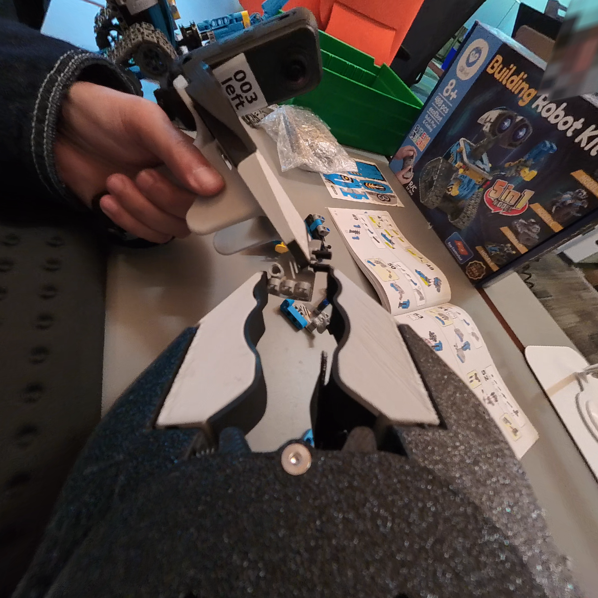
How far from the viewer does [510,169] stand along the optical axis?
1.150ft

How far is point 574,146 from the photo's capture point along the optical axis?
29.2cm

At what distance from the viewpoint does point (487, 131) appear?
36.9 cm

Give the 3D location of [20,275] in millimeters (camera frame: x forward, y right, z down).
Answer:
(162, -179, -15)

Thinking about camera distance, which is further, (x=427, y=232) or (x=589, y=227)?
(x=427, y=232)

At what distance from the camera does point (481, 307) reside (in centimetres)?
39.4

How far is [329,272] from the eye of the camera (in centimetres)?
12.9

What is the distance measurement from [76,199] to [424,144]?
0.526m

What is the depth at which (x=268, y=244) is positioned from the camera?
28.9 centimetres

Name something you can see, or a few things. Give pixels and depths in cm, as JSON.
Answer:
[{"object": "grey assembly", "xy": [291, 286], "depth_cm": 13.3}, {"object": "kit box", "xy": [501, 162], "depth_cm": 35.8}, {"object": "plastic bag", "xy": [304, 142], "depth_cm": 36.7}, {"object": "open instruction booklet", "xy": [404, 268], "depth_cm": 34.1}, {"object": "green bin", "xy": [356, 90], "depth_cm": 41.5}]

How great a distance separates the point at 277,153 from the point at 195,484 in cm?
41.8

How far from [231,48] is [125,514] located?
0.247 meters

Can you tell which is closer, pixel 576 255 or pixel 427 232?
pixel 427 232

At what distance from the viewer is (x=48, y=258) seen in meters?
0.173

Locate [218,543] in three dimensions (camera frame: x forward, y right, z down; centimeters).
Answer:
(4.1, -1.3, 4.0)

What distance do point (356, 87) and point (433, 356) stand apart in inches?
19.41

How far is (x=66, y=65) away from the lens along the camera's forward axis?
14.8cm

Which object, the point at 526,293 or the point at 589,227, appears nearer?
the point at 589,227
